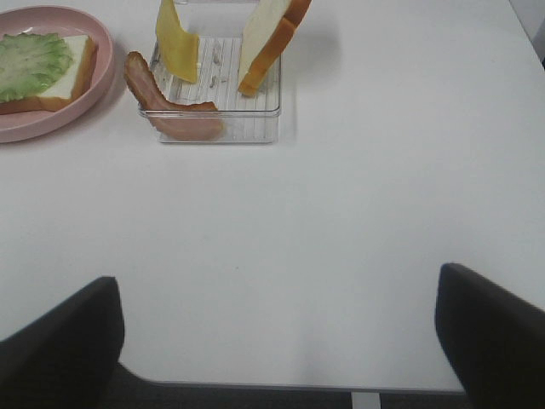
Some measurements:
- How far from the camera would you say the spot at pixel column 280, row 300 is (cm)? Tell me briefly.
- 33.9 centimeters or so.
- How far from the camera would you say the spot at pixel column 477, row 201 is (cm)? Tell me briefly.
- 38.9 centimeters or so.
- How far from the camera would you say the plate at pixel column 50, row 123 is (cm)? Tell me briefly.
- 42.4 centimeters or so.
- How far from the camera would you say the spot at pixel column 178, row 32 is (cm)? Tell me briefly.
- 48.5 centimeters or so.
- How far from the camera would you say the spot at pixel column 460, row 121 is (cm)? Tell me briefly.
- 44.4 centimeters or so.
